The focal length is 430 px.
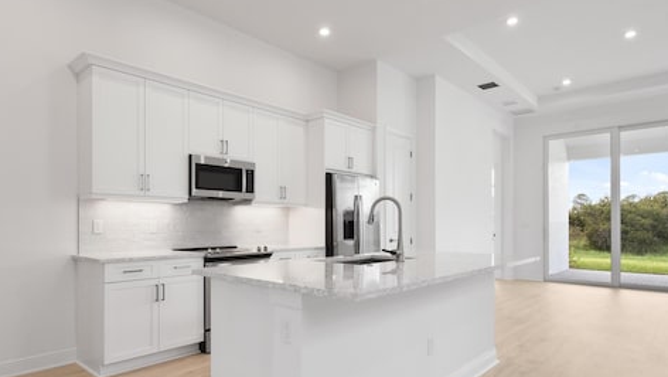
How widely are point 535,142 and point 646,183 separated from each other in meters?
2.00

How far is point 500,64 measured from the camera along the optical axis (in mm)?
6731

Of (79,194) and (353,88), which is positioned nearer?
(79,194)

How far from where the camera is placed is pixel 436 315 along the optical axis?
2.81 m

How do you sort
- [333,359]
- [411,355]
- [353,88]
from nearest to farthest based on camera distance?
[333,359] < [411,355] < [353,88]

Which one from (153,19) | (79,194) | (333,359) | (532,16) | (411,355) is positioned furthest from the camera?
(532,16)

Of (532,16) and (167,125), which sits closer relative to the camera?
(167,125)

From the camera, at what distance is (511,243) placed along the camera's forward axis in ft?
29.5

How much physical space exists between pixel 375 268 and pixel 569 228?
748 cm

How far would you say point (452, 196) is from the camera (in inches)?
269

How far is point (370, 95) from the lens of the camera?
596 cm

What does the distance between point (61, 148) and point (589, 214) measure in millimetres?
8674

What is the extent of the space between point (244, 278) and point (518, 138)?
27.8 ft

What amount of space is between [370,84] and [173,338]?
409 centimetres

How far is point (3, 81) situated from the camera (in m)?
3.22

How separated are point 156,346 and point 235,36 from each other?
3446mm

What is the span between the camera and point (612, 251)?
26.4 ft

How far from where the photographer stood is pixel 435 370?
2.76 metres

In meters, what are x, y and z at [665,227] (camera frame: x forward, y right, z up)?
(7.65, 5.73, -0.69)

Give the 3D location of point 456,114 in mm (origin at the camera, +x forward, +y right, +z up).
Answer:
(7138, 1976, 1193)

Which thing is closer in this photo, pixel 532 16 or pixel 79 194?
pixel 79 194

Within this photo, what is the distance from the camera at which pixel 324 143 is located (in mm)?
5183

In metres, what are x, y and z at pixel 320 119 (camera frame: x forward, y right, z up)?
(5.25, -0.17, 0.82)
